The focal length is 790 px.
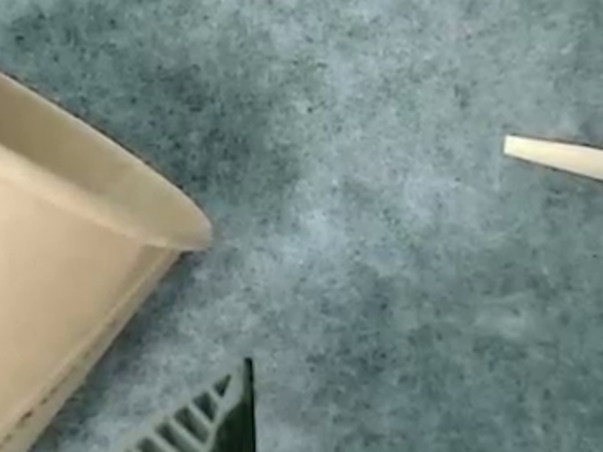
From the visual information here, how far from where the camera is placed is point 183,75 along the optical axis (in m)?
0.17

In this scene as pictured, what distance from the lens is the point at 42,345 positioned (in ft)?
0.34

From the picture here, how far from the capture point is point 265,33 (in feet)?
0.56

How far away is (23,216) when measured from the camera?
93mm

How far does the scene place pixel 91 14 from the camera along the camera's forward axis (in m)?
0.18

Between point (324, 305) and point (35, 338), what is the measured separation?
0.07m

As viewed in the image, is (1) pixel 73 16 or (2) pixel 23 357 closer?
(2) pixel 23 357

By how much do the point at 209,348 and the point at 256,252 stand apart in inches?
0.84

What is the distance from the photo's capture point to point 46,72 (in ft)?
0.58

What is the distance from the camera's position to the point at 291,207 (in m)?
0.16

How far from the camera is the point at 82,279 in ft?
0.34

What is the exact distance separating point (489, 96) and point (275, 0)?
1.98 inches

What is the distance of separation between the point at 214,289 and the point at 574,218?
0.07 meters

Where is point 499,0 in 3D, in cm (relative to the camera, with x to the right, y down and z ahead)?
(4.1, -4.6, 16.4)

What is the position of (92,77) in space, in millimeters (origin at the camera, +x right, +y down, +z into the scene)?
(-45, -32, 174)

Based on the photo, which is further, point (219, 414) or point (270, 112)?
point (270, 112)

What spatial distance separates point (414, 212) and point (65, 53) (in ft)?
0.28

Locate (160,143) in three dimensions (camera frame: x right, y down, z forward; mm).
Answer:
(-30, -17, 169)

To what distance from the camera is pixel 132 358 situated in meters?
0.16

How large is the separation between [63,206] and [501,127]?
0.312 ft

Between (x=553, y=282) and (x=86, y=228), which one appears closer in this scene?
(x=86, y=228)
